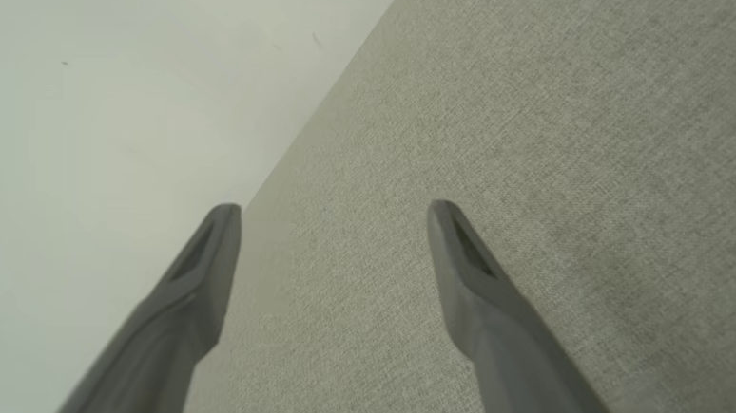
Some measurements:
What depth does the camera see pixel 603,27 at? About 17.6 cm.
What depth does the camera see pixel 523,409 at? About 6.6 cm.
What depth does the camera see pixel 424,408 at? About 18.2 cm.
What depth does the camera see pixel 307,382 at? About 24.7 cm.
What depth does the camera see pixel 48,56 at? About 54.2 cm.
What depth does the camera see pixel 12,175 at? About 63.8 cm.
